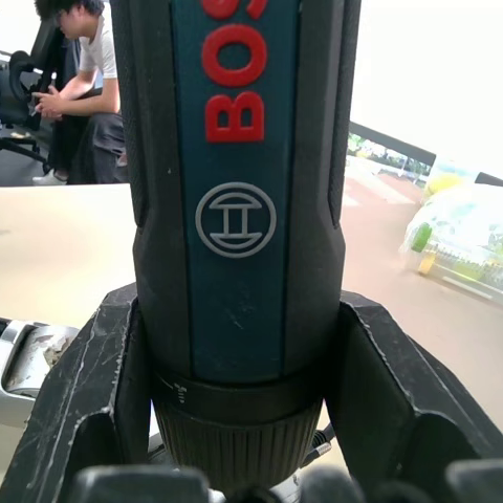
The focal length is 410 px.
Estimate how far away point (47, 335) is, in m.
0.246
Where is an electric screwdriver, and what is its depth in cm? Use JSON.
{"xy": [237, 88], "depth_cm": 5.7}
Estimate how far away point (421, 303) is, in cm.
46.5
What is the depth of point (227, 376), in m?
0.070
